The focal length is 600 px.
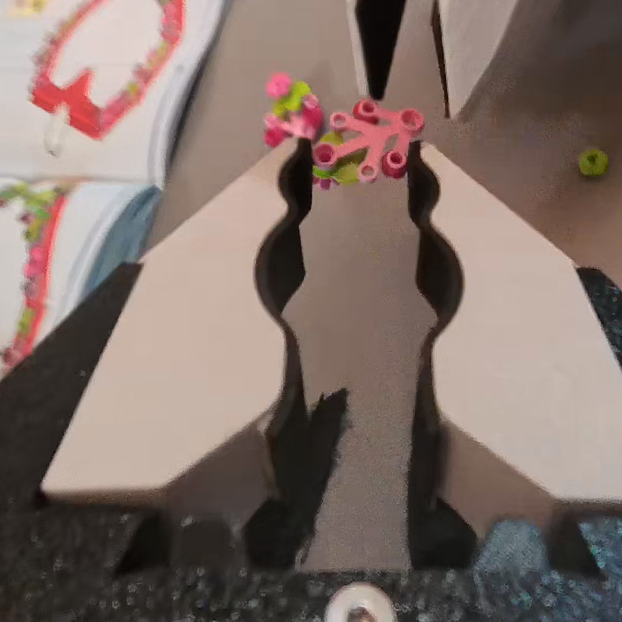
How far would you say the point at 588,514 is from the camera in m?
0.065

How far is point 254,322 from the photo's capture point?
0.283 feet

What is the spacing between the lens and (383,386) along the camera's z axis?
0.570 feet

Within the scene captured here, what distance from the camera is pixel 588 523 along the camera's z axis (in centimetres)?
6.4

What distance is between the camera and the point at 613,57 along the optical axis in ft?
0.525

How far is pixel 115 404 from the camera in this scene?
0.077 m

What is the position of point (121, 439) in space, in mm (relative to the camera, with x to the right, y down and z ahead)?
(-21, 13, 74)

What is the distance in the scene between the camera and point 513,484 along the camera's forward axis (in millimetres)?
68

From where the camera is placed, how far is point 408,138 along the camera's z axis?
0.460 feet

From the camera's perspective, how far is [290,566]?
175 millimetres
